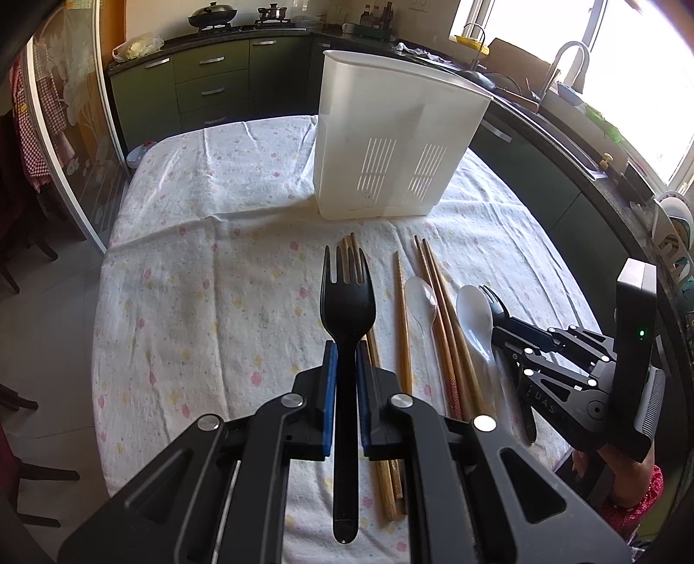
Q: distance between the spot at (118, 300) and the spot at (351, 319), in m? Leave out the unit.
0.215

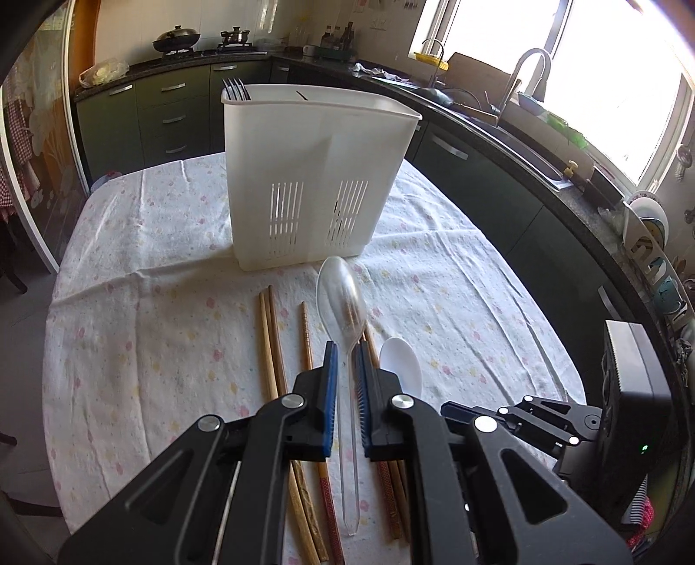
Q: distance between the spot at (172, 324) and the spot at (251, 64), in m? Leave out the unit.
1.748

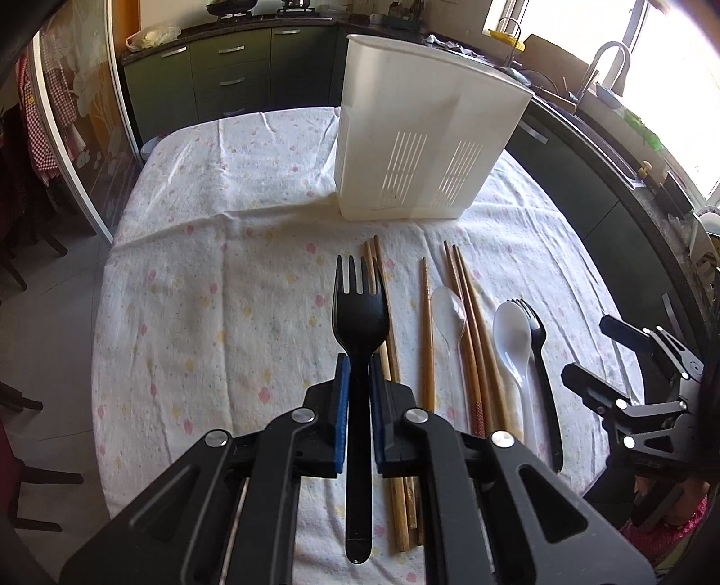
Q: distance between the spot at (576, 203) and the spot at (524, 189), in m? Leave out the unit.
0.328

